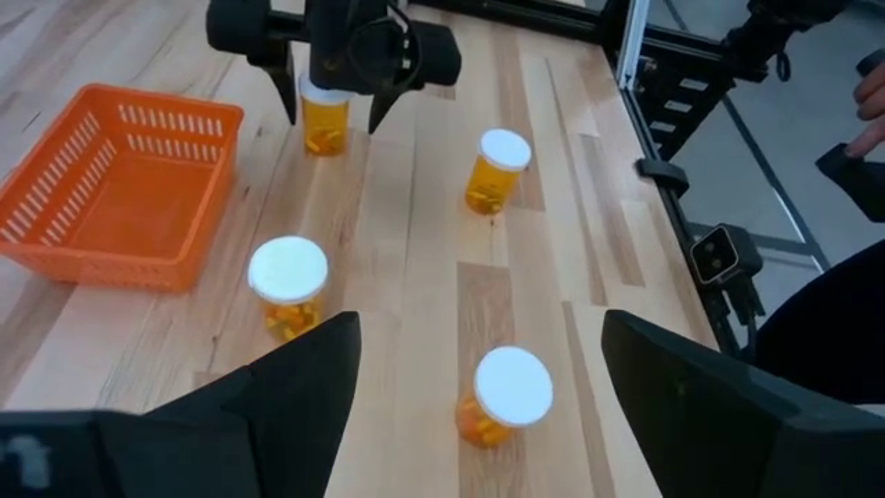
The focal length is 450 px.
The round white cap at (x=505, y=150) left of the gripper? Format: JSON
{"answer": false}

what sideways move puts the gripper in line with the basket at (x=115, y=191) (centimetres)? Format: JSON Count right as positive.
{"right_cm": -26.6}

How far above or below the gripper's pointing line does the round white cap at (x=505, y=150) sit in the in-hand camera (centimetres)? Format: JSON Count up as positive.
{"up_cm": 0.8}

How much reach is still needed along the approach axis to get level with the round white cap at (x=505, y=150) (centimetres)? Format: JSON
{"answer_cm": 28.5}

